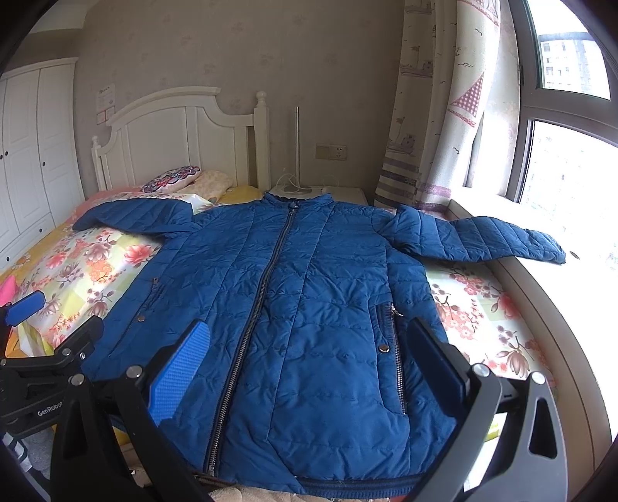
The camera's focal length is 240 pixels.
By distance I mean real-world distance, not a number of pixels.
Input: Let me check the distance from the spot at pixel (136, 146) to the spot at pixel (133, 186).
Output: About 27.9cm, straight-line.
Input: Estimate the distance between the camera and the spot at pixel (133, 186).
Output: 128.0cm.
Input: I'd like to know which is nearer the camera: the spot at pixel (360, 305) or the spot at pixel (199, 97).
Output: The spot at pixel (360, 305), I think.
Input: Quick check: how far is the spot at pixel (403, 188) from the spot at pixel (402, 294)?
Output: ~79.8cm
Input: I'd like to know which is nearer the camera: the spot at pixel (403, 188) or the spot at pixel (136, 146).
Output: That's the spot at pixel (403, 188).
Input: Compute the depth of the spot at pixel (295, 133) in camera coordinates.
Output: That's 115.6cm.
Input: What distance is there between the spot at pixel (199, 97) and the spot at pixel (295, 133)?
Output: About 62.0cm.
